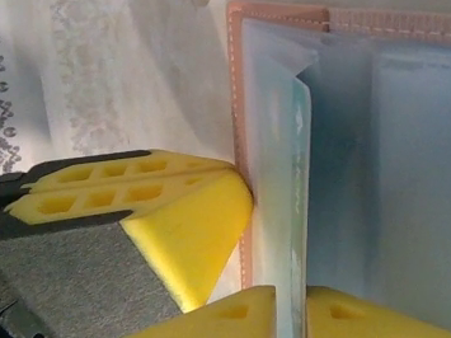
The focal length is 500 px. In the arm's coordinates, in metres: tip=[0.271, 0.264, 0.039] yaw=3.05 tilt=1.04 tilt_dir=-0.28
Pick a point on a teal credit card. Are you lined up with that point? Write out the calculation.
Teal credit card: pixel (282, 97)
Where the gripper would land, going straight down: (385, 273)
Offset right in the image ~ -0.039 m
Offset up in the image ~ 0.031 m
Image right, in the arm's axes = (cos(yaw), sin(yaw)) = (cos(3.05), sin(3.05)) = (-0.996, 0.091)
Image up, in the arm's axes = (-sin(yaw), cos(yaw)) = (-0.091, -0.996)
Move = offset right * image right + offset up * image up = -0.039 * (-0.996, 0.091) + 0.031 * (-0.091, -0.996) = (0.036, -0.034) m
Goal = tip + move = (0.271, 0.264) + (0.036, -0.034) = (0.307, 0.230) m
Distance to move = sqrt(0.036**2 + (-0.034)**2) = 0.050 m
Lined up (within 0.02 m)? 0.050 >= 0.02, so no
